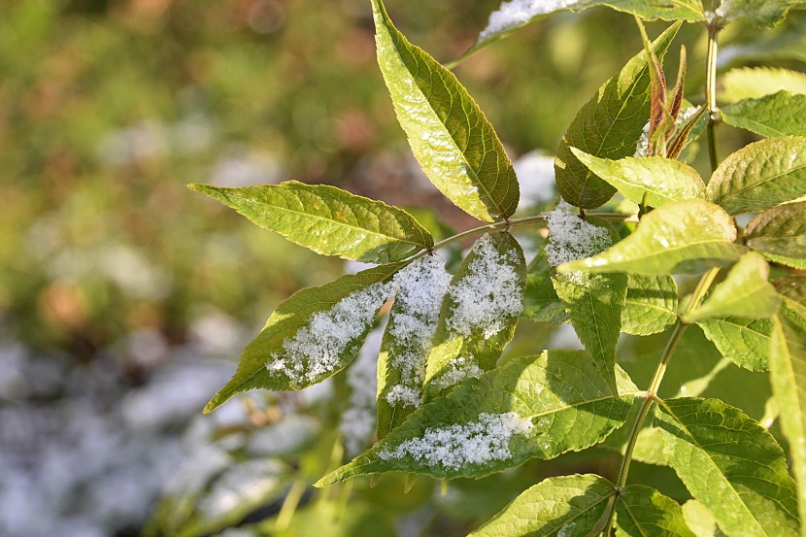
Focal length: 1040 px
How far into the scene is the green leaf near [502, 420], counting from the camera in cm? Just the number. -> 25.2
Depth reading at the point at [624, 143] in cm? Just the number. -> 26.1
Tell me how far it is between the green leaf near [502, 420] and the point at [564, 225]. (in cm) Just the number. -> 5.6
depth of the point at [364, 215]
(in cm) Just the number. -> 27.0
